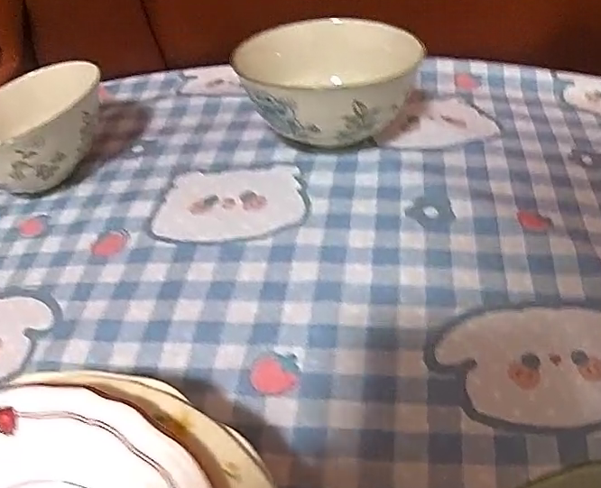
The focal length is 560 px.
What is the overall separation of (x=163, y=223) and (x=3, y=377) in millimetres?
137

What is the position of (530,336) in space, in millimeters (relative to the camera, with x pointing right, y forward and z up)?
(114, 259, -43)

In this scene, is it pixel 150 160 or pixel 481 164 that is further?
pixel 150 160

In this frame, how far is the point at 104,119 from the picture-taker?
18.68 inches

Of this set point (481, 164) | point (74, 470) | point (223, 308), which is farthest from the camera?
point (481, 164)

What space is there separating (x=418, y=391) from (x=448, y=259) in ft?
0.29

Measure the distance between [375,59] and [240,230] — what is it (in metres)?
0.17

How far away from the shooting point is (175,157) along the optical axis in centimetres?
40.9

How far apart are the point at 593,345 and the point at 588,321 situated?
0.02m

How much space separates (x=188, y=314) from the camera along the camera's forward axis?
0.29 m

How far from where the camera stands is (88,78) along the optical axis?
15.51 inches

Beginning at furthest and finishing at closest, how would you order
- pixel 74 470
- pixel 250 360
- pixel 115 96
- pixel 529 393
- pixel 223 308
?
pixel 115 96, pixel 223 308, pixel 250 360, pixel 529 393, pixel 74 470

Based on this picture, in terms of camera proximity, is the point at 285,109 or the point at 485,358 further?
the point at 285,109

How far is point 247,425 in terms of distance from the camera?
238 millimetres

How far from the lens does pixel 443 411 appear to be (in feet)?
0.76

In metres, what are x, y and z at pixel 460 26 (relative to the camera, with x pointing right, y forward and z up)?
(0.134, 0.462, 0.202)

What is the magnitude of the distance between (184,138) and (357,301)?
0.720ft

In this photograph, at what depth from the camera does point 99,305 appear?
305 mm

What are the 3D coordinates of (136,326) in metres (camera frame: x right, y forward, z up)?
(-0.089, 0.289, -0.041)

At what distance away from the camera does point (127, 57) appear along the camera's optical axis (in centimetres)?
51.5

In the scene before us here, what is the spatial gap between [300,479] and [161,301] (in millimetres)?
132

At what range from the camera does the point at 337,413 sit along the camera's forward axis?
0.24 meters

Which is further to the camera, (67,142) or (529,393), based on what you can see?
(67,142)
